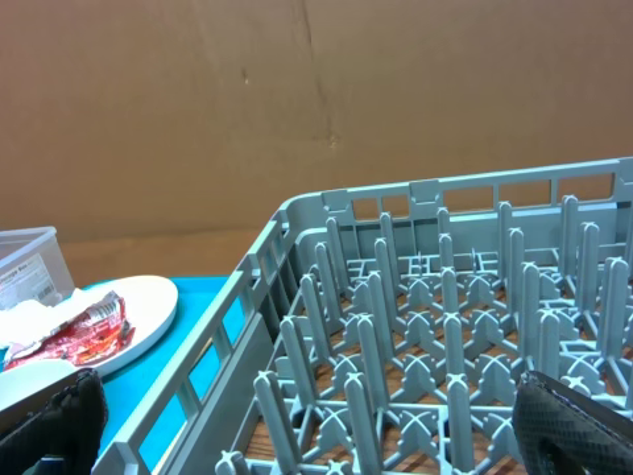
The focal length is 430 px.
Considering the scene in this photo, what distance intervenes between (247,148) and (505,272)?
40.4cm

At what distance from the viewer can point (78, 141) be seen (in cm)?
72.3

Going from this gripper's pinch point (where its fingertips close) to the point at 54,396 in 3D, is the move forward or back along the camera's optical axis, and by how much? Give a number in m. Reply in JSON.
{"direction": "back", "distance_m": 0.018}

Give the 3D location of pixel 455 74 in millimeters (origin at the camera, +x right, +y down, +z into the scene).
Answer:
(171, -200, 527)

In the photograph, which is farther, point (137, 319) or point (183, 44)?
point (183, 44)

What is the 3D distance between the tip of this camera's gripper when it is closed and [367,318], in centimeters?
17.7

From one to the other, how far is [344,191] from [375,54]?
7.82 inches

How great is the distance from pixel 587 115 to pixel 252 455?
520mm

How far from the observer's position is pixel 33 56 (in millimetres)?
666

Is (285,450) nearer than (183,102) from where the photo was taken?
Yes

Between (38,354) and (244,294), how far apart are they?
240 mm

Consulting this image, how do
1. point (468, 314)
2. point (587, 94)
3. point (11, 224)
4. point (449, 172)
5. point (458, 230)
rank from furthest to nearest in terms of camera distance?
1. point (11, 224)
2. point (449, 172)
3. point (587, 94)
4. point (458, 230)
5. point (468, 314)

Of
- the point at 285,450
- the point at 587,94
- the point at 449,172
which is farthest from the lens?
the point at 449,172

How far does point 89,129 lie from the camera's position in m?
0.704

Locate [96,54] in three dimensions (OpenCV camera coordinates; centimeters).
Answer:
(-33.2, -27.6, 63.3)

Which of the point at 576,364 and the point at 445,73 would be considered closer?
the point at 576,364

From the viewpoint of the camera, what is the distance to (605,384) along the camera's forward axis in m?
0.294

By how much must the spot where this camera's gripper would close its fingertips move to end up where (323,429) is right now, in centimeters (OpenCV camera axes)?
(0.7, 9.2, 18.6)

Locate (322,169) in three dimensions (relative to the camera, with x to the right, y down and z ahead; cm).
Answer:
(0.8, -10.0, 63.0)

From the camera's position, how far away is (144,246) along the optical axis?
72.7 centimetres

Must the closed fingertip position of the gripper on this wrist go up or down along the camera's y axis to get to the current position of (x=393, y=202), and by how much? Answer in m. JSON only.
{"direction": "up", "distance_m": 0.072}

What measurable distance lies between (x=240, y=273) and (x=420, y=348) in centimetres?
16.3

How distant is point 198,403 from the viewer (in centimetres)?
26.6

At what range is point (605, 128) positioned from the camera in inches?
20.21

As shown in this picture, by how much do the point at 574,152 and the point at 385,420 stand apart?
42.8cm

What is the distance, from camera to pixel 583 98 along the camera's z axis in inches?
19.86

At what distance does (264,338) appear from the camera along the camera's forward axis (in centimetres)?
36.2
